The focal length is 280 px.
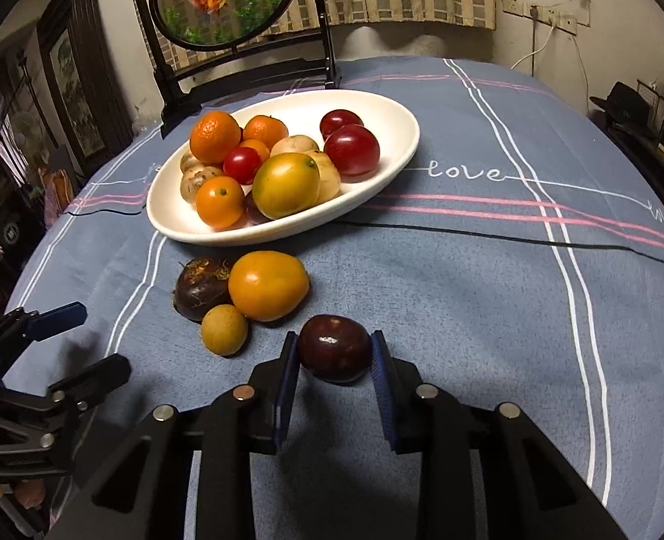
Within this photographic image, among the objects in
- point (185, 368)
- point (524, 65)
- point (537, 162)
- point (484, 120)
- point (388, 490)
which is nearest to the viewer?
point (388, 490)

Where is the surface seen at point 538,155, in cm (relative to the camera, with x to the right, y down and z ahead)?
(19.7, -11.0, 19.5)

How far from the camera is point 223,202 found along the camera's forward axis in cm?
17.3

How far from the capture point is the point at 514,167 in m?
0.190

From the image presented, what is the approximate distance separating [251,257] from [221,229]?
67mm

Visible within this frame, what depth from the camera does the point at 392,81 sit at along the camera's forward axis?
1.185 ft

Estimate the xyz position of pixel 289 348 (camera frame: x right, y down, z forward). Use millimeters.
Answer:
(-17, 31, 106)

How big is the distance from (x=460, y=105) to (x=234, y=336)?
1.134 feet

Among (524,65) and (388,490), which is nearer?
(388,490)

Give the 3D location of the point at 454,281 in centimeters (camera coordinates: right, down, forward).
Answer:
(6.7, 0.6, 14.3)

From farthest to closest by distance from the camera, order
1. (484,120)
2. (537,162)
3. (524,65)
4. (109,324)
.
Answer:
(524,65) → (484,120) → (537,162) → (109,324)

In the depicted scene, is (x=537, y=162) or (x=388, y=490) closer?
(x=388, y=490)

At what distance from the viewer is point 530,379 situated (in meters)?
0.102

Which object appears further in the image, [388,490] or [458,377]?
[458,377]

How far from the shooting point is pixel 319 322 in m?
0.111

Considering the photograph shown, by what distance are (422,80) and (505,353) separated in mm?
417

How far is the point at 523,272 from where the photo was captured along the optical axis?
13.5cm

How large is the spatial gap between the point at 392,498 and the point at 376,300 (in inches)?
3.89

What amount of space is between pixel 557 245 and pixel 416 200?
107mm

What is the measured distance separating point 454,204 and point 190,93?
1.847 feet

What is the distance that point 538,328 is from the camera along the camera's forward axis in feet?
0.379

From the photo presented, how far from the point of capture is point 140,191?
290mm

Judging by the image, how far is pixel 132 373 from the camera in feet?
0.458
